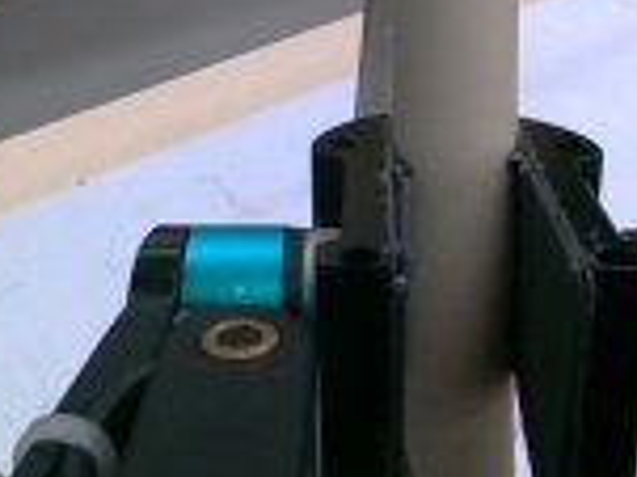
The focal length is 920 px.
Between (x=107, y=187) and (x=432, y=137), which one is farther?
(x=107, y=187)

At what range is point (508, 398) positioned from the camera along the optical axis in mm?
102

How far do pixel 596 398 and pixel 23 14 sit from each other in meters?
1.718

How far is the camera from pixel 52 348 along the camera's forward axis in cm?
40.3

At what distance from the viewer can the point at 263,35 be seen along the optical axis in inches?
64.92

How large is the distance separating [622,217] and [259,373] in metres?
0.437

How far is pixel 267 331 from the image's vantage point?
0.235 ft

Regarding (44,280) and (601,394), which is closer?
(601,394)

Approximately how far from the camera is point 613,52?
1.890ft

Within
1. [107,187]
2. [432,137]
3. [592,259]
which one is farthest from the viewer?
[107,187]

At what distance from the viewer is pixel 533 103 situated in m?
0.535

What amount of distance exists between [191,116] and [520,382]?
442 millimetres

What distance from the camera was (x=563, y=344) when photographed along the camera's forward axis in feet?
0.264

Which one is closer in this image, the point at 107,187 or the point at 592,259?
the point at 592,259

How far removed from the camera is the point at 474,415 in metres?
0.100

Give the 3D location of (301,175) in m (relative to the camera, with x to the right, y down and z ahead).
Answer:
(-0.008, -0.034, 0.483)

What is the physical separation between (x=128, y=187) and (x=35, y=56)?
119.9 centimetres

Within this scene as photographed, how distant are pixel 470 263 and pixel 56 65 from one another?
1.563 meters

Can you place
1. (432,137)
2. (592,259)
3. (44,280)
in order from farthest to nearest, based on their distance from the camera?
(44,280), (432,137), (592,259)

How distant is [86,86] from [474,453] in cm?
150.7

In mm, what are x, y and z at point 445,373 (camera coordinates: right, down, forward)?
(14, 14, 99)

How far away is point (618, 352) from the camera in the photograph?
0.077 meters

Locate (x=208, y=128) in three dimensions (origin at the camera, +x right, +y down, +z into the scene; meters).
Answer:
(-0.061, -0.062, 0.511)
